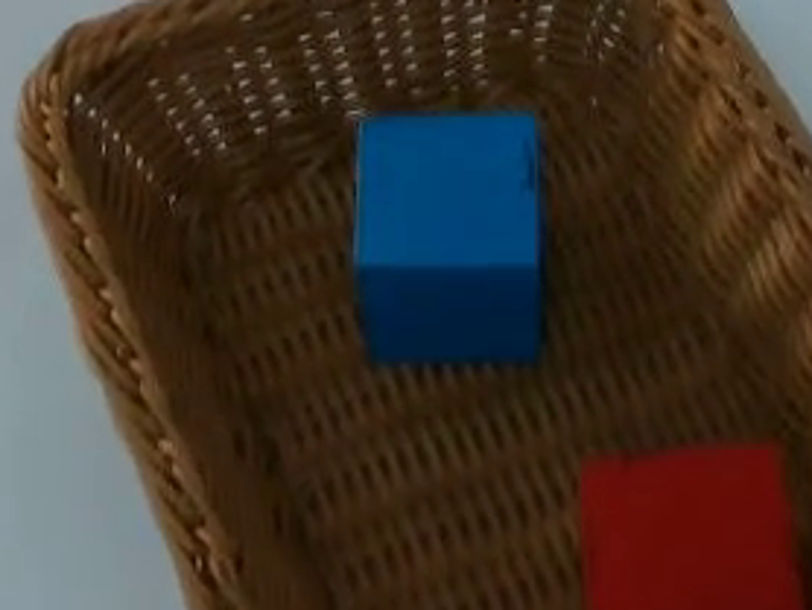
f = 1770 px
Question: Would a sticker reading 'bigger of the pair' be misplaced if it went on the basket located at <366, 520> rather than the red cube located at <690, 550>?
Answer: no

Question: If each object's y is its pixel distance from the top edge of the image, which is farther from zero, the blue cube located at <451, 229> or the red cube located at <690, 550>?
Answer: the red cube

Question: From the viewpoint of someone looking back toward the camera, is the blue cube located at <451, 229> left of the red cube located at <690, 550>?
Answer: no

Question: If the blue cube located at <451, 229> were used as a stand-in for the size of the basket located at <366, 520>, would that underestimate or overestimate the size of the basket located at <366, 520>?
Answer: underestimate

Question: If your gaze crosses the photo side to side and lands on the red cube located at <690, 550> later than the blue cube located at <451, 229>, which edge is it heading toward, left or right?
Answer: right

Question: After mirroring the image left-to-right, which would appear higher, the red cube located at <690, 550> or the blue cube located at <451, 229>?
Answer: the blue cube

